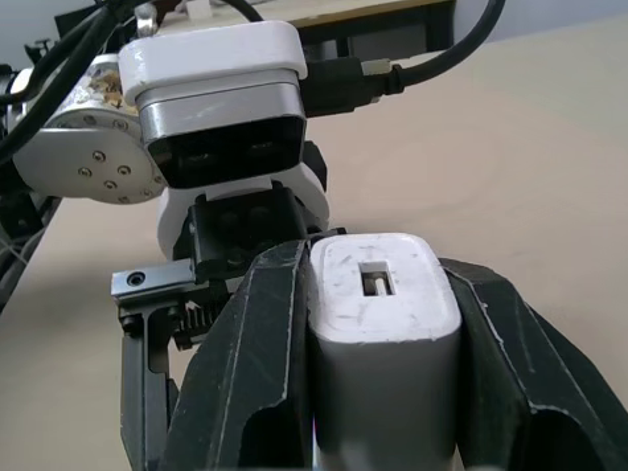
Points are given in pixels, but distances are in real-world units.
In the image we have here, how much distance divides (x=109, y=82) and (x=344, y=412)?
0.20 meters

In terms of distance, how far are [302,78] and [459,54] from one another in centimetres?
6.2

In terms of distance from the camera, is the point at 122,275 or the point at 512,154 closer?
the point at 122,275

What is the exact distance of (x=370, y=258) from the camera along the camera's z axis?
0.09m

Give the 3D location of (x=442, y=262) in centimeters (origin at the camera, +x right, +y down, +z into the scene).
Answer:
(2.3, 0.5, 9.2)

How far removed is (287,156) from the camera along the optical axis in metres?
0.17

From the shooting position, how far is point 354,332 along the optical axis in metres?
0.07

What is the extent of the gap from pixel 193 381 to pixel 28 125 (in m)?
0.12

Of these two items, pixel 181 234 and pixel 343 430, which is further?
pixel 181 234

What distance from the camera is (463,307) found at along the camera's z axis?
0.08 metres

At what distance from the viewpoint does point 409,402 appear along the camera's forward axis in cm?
7.4

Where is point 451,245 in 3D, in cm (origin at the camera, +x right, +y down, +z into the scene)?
(7.4, 0.5, 27.9)

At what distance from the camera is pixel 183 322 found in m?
0.16

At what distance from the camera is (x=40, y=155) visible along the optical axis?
24.2 centimetres

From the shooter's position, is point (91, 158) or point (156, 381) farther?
point (91, 158)

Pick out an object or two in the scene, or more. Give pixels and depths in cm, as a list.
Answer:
- white charger (385, 349): 7.0 cm

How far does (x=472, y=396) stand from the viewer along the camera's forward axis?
0.236 feet
